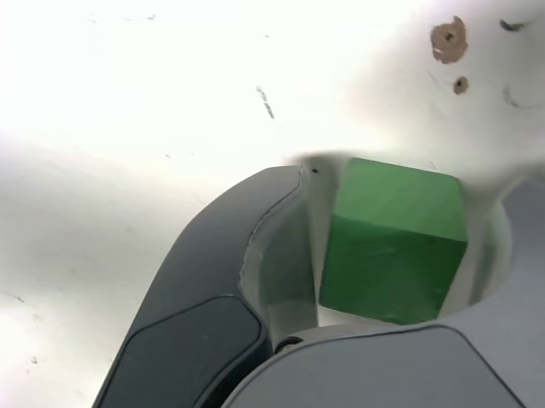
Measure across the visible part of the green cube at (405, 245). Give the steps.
Actual span ≈ 4.1 cm
Opposite edges: (329, 231), (462, 257)
Span in pixels = √((462 − 329)² + (257 − 231)²) = 136 px
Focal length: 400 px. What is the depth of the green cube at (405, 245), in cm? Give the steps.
Depth = focal length × actual span ÷ span in pixels = 400 × 4.1 ÷ 136 = 12.1 cm
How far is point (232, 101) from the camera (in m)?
0.147
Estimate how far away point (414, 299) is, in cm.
12.7
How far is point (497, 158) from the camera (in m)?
0.136
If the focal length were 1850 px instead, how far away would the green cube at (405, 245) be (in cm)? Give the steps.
Depth = focal length × actual span ÷ span in pixels = 1850 × 4.1 ÷ 136 = 55.8 cm
